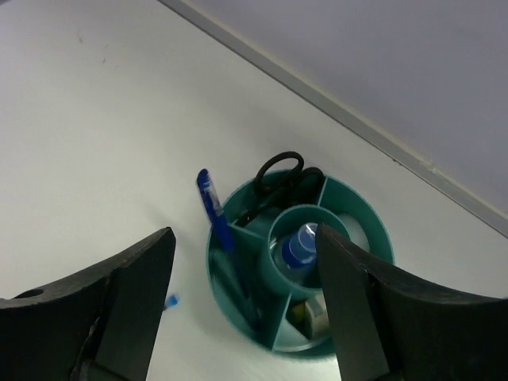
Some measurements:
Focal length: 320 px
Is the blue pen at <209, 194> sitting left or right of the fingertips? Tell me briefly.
Hmm, left.

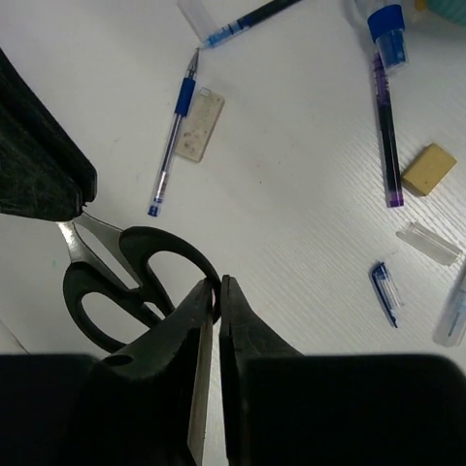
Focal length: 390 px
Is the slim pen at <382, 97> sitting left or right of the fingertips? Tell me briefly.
Hmm, right.

